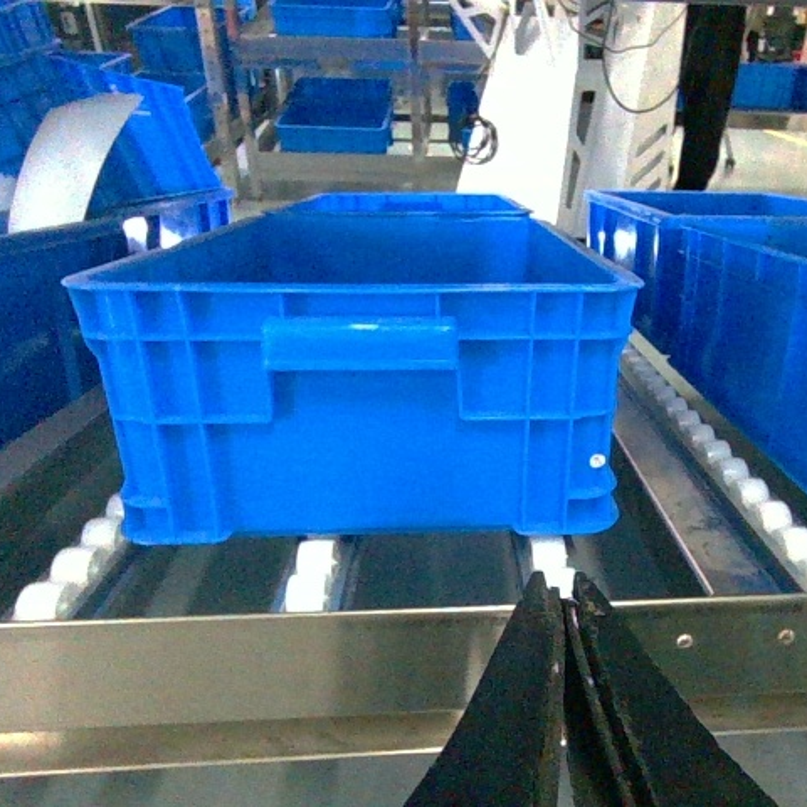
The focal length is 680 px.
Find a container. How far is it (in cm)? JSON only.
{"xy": [363, 379], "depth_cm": 38.0}
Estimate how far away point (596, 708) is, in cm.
8.3
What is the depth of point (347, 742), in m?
0.367
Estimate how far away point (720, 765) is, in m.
0.067
